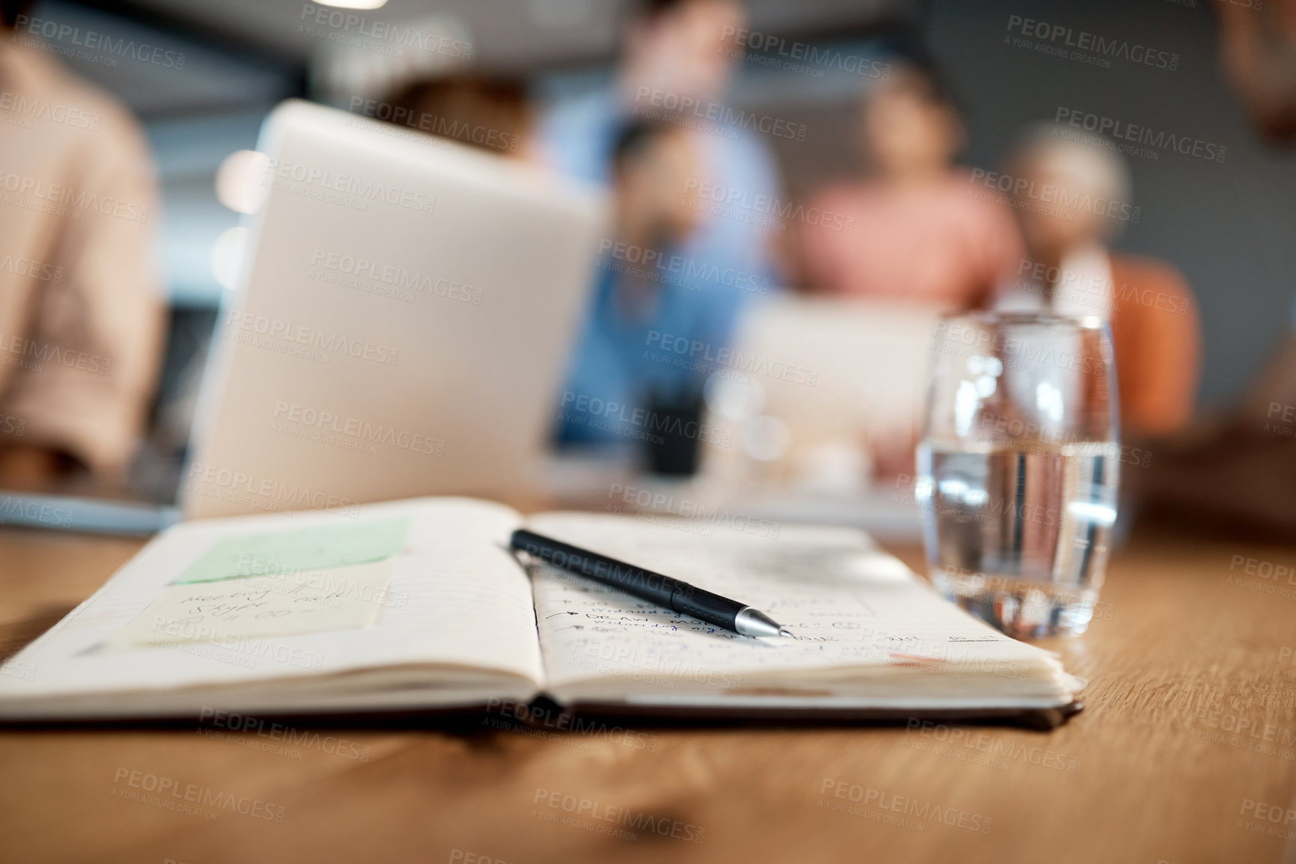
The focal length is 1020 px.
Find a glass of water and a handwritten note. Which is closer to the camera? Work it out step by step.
Glass of water: pixel (1021, 467), depth ≈ 31.5 cm
Handwritten note: pixel (260, 608), depth ≈ 26.6 cm
Comparison: 26.6 < 31.5
Answer: handwritten note
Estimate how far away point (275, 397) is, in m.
0.433
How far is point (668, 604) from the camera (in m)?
0.280
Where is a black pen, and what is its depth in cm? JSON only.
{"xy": [648, 586], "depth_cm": 28.6}
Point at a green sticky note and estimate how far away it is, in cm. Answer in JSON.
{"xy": [299, 550], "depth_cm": 31.9}
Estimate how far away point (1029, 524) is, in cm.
31.4
